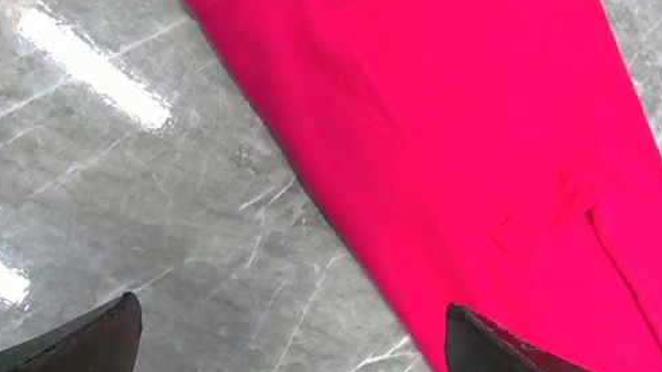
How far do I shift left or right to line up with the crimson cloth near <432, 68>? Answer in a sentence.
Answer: In the left-right direction, the crimson cloth near <432, 68> is displaced from the claw by 7.7cm to the right.
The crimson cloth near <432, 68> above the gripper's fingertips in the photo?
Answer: Yes.
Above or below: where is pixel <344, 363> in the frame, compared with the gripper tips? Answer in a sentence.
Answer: In the frame, pixel <344, 363> is below the gripper tips.
